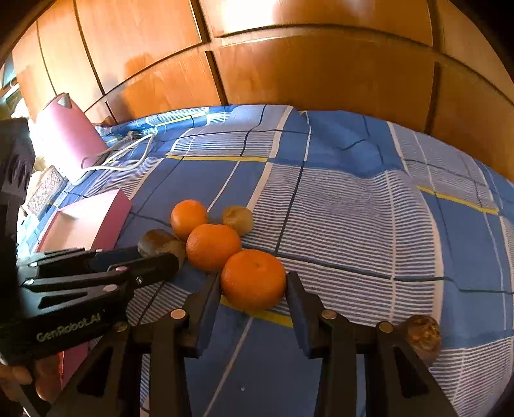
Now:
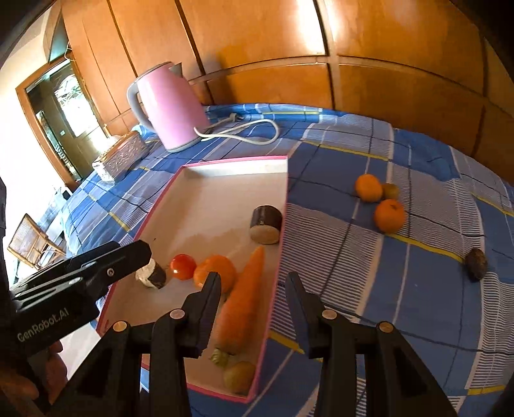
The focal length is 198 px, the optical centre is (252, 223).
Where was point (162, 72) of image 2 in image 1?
[53, 108]
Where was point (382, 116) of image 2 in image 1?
[283, 100]
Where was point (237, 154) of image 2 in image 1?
[108, 185]
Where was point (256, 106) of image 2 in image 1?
[146, 119]
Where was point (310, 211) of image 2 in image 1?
hidden
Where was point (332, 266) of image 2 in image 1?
hidden
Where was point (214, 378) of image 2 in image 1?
out of view
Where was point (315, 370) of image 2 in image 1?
out of view
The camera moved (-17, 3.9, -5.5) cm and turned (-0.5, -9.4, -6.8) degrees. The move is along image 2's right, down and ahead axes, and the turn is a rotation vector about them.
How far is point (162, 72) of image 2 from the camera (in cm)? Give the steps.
In image 1: (53, 108)
Lens distortion: too large to triangulate
Estimated depth ≈ 32.4 cm
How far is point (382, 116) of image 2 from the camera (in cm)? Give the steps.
In image 1: (283, 100)
Lens distortion: too large to triangulate
Estimated depth ≈ 33.1 cm
